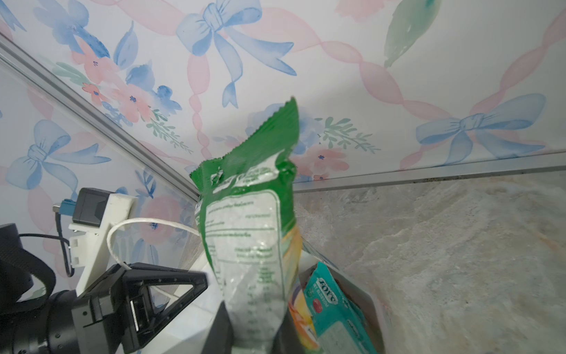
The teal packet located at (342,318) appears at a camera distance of 12.5 inches.
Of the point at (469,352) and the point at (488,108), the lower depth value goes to the point at (469,352).
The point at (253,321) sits 2.8 inches from the camera.
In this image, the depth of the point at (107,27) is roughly 13.9 inches.
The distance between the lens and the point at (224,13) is 12.6 inches.
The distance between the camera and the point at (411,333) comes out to 13.8 inches.
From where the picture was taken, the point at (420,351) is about 13.3 inches away.
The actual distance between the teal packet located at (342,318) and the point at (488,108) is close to 13.7 inches.
